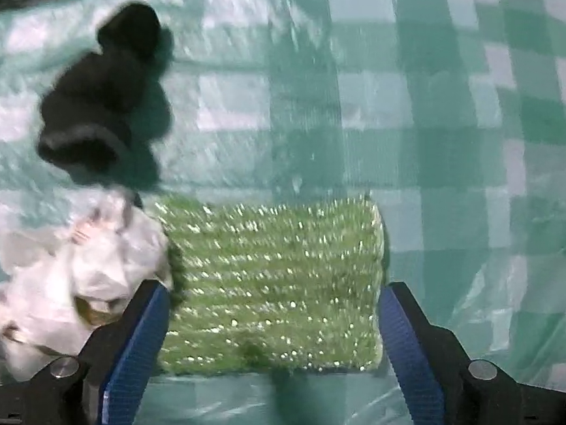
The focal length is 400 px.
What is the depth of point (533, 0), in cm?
19.6
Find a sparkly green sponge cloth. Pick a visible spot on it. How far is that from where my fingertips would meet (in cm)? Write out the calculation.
Where the fingertips would meet: pixel (275, 300), depth ≈ 12.9 cm
Sparkly green sponge cloth: pixel (270, 282), depth ≈ 16.7 cm
Ahead = object depth - fingertip depth = 16.7 - 12.9 = 3.8 cm
Right of the fingertips ≈ -0.2 cm
Down from the fingertips ≈ 0.3 cm
Total distance = sqrt(ahead^2 + right^2 + down^2) = sqrt(3.8^2 + (-0.2)^2 + 0.3^2) = 3.8 cm
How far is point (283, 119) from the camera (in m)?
0.19
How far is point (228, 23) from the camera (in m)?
0.20
